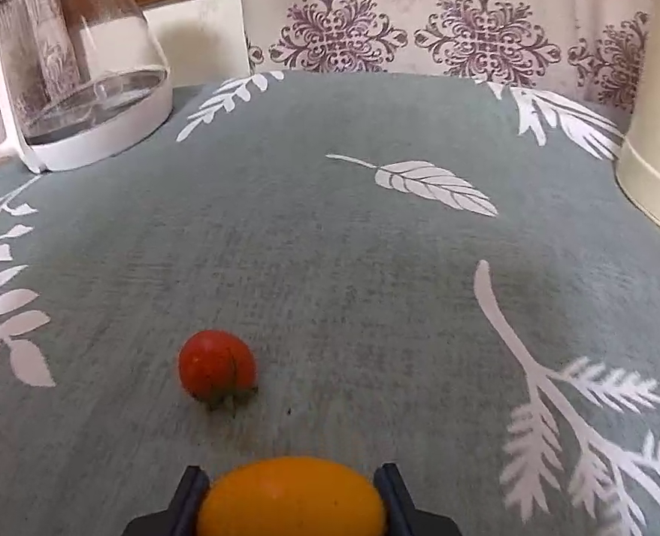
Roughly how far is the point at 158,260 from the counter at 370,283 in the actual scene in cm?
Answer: 10.6 cm.
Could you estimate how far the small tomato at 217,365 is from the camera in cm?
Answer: 14.7 cm.
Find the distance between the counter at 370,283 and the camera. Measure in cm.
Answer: 19.4 cm.
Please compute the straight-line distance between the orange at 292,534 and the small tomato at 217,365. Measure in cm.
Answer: 7.5 cm.
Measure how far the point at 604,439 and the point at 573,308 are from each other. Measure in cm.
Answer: 6.2 cm.
